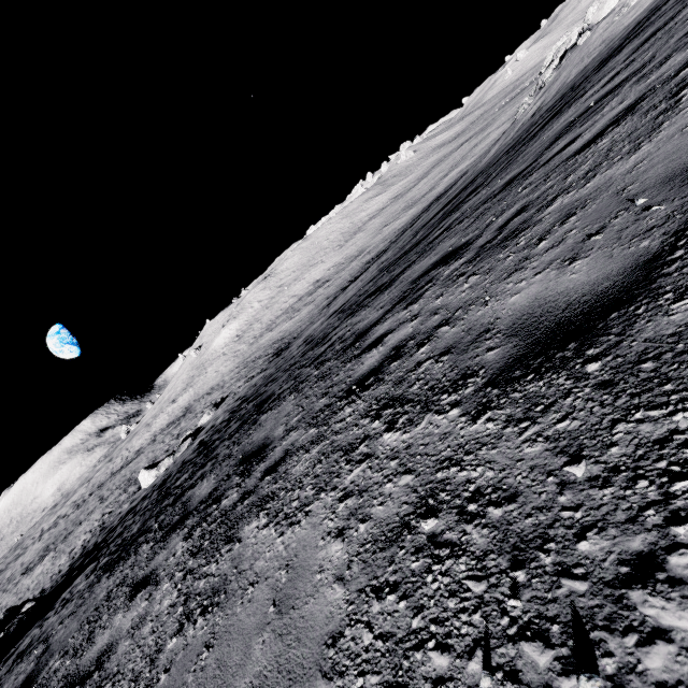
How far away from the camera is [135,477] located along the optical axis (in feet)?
114

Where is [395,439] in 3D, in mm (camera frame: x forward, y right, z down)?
(2236, 332, 618)

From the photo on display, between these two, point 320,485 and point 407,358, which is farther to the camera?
point 407,358

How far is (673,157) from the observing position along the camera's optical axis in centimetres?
233

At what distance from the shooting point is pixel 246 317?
2837 inches

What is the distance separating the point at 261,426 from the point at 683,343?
5.93 m

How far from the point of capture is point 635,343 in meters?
1.37

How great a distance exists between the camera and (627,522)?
935 mm

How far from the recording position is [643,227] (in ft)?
6.42

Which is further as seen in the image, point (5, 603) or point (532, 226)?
point (5, 603)

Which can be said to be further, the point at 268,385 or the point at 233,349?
the point at 233,349

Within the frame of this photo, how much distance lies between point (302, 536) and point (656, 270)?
2.39 metres

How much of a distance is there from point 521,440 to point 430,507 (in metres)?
0.49

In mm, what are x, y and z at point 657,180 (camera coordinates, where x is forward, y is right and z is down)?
(2258, 2057, -1076)

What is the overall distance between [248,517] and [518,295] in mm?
2966

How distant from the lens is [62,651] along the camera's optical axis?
4.46 meters

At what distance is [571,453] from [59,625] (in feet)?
29.1

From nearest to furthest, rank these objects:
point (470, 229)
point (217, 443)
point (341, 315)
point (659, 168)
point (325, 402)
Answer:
point (659, 168)
point (325, 402)
point (470, 229)
point (217, 443)
point (341, 315)

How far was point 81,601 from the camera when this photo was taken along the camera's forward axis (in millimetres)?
6312

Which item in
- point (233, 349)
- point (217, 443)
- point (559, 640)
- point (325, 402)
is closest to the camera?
point (559, 640)

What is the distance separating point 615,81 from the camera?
618 centimetres

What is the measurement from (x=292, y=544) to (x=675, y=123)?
429 cm

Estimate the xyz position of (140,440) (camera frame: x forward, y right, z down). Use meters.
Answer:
(64.31, -38.09, 17.99)
